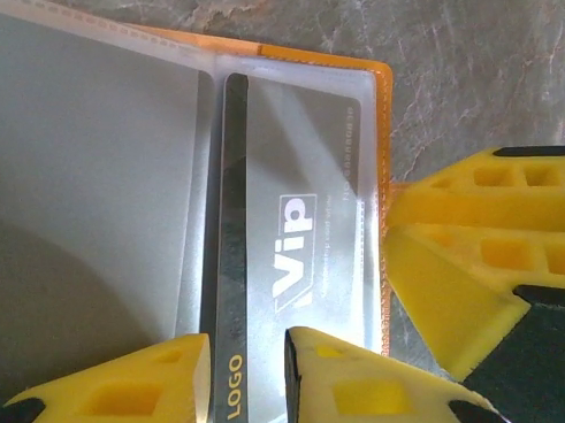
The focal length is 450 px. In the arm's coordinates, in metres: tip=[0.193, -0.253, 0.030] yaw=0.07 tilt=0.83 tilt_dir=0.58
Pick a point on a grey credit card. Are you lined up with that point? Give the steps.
Grey credit card: at (305, 241)
Spot straight below the gripper: (215, 337)
Error right in the image ≈ 0.032 m
Error up in the image ≈ 0.017 m
Image right, in the arm's axes = (cos(yaw), sin(yaw)) = (cos(0.07), sin(0.07)) = (0.998, 0.070)
Image up, in the arm's axes = (-sin(yaw), cos(yaw)) = (-0.070, 0.998)
Move = error right * image right + error up * image up = 0.032 * (0.998, 0.070) + 0.017 * (-0.070, 0.998) = (0.031, 0.019) m
Goal = tip + move = (0.193, -0.253) + (0.031, 0.019) = (0.224, -0.234) m
Length of the move = sqrt(0.031^2 + 0.019^2) = 0.036 m
Lined up (within 0.02 m)? 0.036 >= 0.02, so no
